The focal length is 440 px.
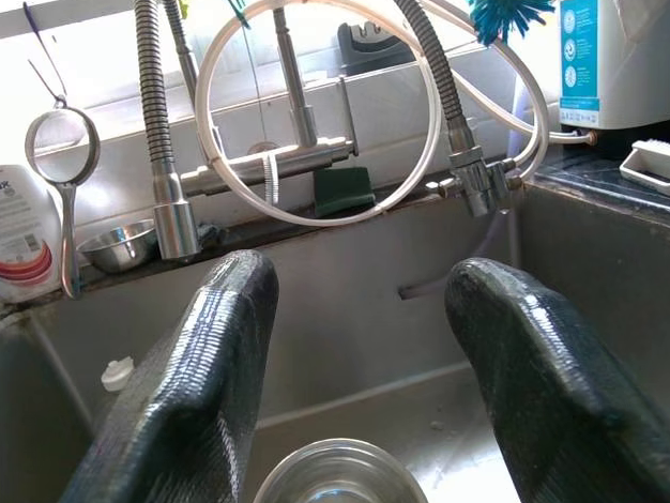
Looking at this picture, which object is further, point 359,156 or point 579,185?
point 359,156

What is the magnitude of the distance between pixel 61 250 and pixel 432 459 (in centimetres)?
43.1

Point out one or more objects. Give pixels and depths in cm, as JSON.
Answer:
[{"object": "small bowl", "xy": [338, 478], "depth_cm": 38.3}]

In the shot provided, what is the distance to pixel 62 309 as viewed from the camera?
43.4cm

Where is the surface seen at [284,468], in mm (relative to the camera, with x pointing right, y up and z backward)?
(-44, -187, -371)

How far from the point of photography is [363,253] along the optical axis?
0.47 metres

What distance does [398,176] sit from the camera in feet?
1.63

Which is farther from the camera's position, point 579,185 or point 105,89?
point 105,89

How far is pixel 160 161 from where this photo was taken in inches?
10.09

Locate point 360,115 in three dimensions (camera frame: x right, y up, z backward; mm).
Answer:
(28, 150, -469)

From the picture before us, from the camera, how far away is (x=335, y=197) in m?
0.46

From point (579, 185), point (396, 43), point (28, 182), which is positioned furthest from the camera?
point (396, 43)

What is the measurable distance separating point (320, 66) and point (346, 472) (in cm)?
44.9

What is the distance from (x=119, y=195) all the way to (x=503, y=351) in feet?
1.55

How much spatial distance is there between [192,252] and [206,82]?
0.722 feet

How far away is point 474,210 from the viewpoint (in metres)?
0.33

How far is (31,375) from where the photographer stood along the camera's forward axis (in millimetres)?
415

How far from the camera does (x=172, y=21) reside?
39.2 cm
